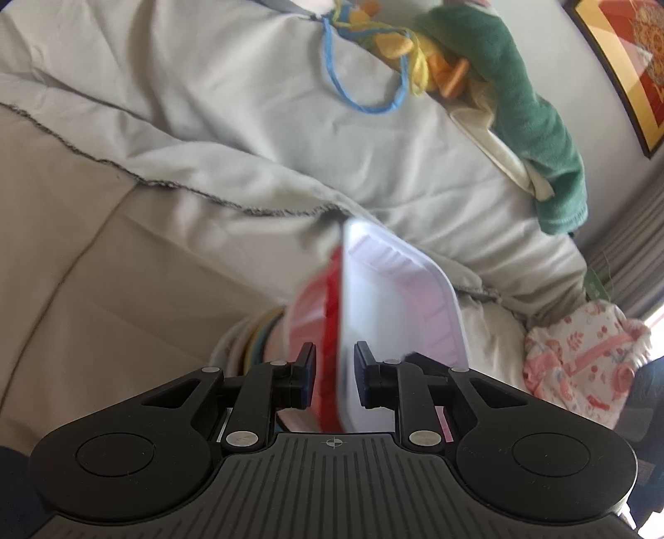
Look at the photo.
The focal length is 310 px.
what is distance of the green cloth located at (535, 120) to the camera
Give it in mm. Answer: 403 millimetres
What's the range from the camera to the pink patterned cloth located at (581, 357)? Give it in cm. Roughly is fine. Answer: 58 centimetres
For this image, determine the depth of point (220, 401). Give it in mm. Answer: 83 millimetres
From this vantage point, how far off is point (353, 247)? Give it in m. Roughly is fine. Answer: 0.20 metres
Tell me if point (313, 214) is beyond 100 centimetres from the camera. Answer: no
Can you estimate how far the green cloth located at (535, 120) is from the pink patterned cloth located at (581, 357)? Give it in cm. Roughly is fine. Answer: 58 centimetres
